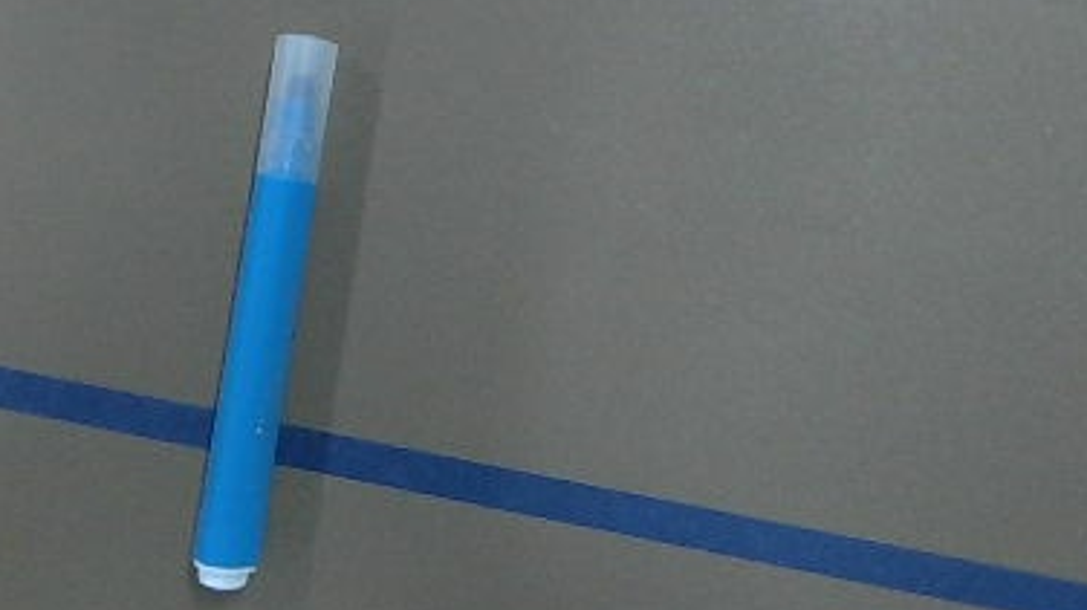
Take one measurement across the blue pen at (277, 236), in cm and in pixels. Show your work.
Actual span ≈ 13.2 cm
Edges: (221, 587), (310, 39)
Span in the image = √((310 − 221)² + (587 − 39)²) = 555 px
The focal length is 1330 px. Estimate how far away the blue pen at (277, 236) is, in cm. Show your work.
Distance = focal length × actual span / span in the image = 1330 × 13.2 / 555 = 31.6 cm
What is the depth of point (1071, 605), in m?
0.31
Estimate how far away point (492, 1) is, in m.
0.34
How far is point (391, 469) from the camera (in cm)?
32.7
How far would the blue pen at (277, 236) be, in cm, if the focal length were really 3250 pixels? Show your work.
Distance = focal length × actual span / span in the image = 3250 × 13.2 / 555 = 77.3 cm
